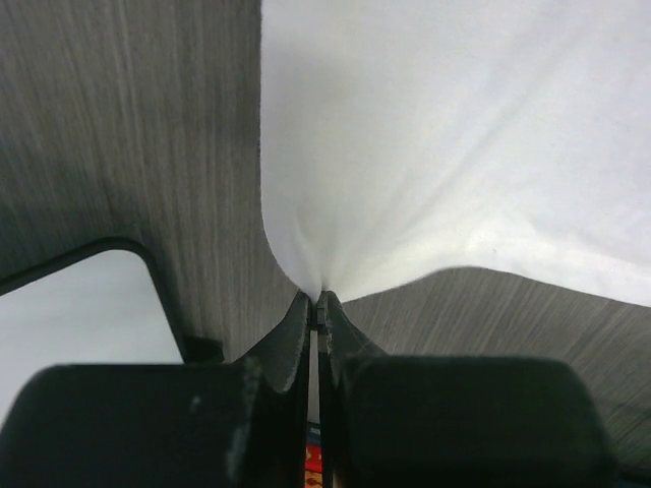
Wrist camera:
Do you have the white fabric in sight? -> Yes.
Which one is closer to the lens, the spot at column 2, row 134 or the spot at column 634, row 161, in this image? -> The spot at column 634, row 161.
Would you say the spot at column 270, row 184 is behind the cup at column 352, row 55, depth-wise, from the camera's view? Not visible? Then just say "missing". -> missing
